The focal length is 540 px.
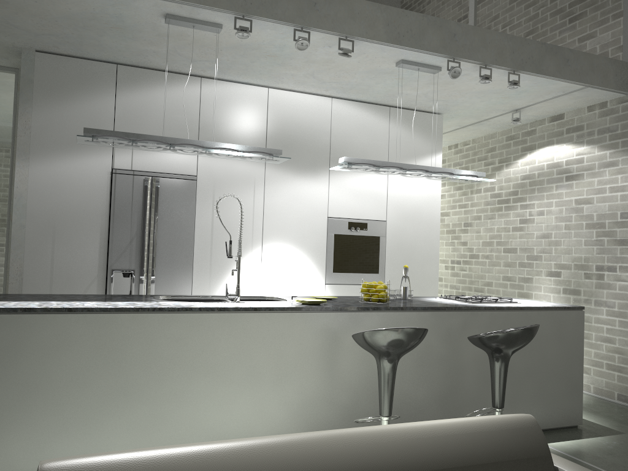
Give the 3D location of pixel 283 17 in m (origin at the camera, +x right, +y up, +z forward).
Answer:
(-0.22, 1.58, 3.95)

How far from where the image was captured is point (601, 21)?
5620mm

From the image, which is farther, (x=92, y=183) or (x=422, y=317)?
(x=92, y=183)

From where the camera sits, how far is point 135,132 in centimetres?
498

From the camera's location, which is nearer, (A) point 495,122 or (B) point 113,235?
(B) point 113,235

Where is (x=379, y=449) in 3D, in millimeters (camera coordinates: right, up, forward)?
(225, -731, 1855)

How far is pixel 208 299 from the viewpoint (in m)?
4.09

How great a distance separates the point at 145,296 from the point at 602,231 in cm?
445

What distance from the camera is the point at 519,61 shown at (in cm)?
477

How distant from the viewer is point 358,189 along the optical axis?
5.83 m

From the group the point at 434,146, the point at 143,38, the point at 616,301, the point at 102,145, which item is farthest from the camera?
the point at 434,146

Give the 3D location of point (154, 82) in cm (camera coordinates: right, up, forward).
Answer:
(-148, 142, 505)

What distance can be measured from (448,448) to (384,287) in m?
2.16

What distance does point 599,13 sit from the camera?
18.5ft

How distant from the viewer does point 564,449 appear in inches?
153

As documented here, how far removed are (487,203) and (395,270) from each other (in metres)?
1.97

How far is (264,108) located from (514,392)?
345 cm

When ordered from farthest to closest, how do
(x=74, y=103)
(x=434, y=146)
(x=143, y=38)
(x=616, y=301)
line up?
(x=434, y=146), (x=616, y=301), (x=74, y=103), (x=143, y=38)

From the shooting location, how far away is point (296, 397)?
350cm

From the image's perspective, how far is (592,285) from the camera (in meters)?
5.58

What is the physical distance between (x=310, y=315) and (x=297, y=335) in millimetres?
152

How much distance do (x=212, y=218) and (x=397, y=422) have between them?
2.58 meters

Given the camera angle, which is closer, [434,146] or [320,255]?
[320,255]
